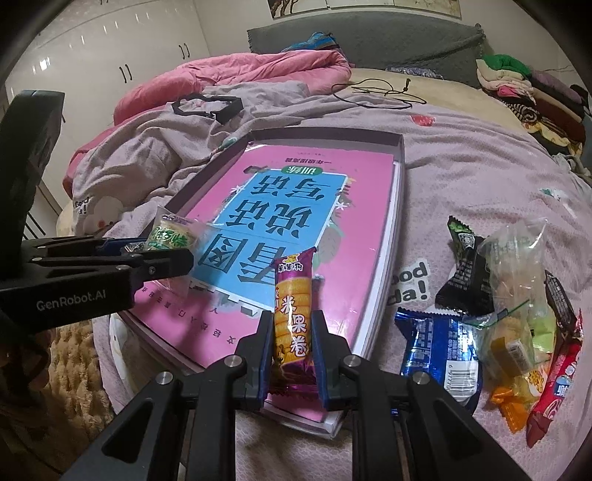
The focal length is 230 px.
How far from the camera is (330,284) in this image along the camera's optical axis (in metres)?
0.155

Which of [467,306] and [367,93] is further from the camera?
[367,93]

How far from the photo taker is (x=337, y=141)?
271 millimetres

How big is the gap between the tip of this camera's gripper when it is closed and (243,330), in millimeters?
40

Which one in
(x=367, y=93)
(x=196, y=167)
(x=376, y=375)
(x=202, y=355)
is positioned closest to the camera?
(x=376, y=375)

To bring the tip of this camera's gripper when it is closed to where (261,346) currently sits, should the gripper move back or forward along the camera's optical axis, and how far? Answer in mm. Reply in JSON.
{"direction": "back", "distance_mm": 44}

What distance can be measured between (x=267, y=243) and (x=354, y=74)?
1.358 metres

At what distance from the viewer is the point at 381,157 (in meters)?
0.240

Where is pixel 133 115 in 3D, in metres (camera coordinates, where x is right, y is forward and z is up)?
(-0.558, 0.521, 0.499)

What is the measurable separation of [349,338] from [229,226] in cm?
15.1

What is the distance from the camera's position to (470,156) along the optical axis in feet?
0.746

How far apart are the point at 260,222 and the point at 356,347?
5.38 inches

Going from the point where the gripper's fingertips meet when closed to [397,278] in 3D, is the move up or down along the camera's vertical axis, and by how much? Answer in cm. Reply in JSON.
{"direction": "up", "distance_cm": 2.2}

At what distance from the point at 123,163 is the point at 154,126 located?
100mm

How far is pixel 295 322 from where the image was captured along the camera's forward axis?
0.105 metres

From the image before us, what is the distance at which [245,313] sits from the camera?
0.153m

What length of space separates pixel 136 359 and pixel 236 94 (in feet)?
1.854

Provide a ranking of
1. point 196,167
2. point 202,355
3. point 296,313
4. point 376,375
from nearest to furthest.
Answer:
1. point 376,375
2. point 296,313
3. point 202,355
4. point 196,167

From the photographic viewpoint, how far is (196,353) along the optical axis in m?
0.139

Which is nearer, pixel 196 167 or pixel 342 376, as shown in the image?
pixel 342 376

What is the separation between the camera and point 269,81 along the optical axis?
585 millimetres

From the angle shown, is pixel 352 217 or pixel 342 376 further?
pixel 352 217

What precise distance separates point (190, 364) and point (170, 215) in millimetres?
112

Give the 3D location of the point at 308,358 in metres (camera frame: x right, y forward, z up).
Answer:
(0.007, 0.096, -0.045)

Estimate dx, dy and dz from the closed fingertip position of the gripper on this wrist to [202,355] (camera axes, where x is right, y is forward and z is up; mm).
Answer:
(-63, 8, -30)

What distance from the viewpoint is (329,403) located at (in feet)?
0.198

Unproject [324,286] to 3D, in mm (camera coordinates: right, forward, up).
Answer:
(21, 155, -19)
